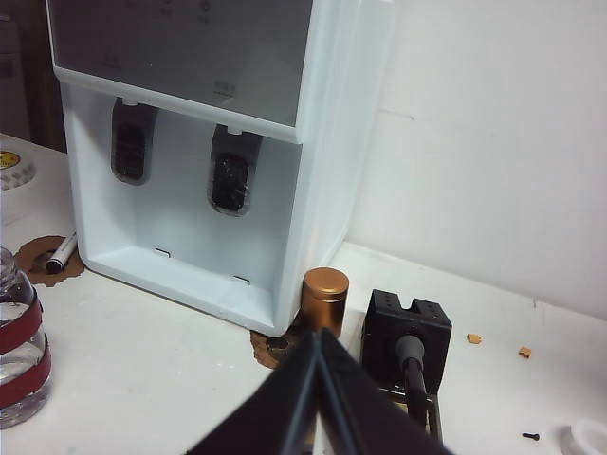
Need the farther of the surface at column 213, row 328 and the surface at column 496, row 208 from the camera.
The surface at column 496, row 208.
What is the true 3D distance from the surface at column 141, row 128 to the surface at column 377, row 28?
24.1 cm.
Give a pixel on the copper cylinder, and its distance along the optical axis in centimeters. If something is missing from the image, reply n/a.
column 324, row 300, 42.1 cm
